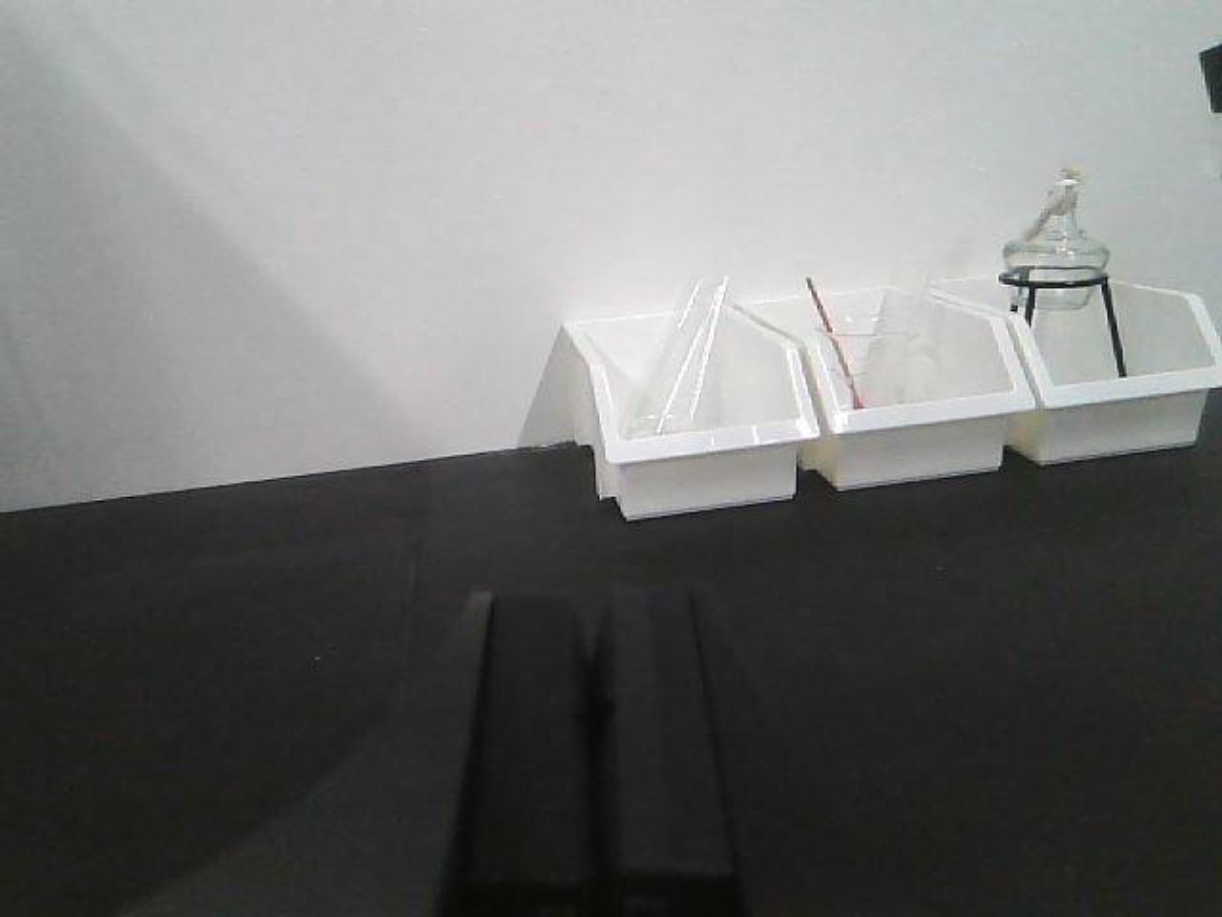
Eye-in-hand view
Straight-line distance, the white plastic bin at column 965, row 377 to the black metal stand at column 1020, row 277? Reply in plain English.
Straight-line distance, the white plastic bin at column 965, row 377 to the black metal stand at column 1020, row 277: 3.8 inches.
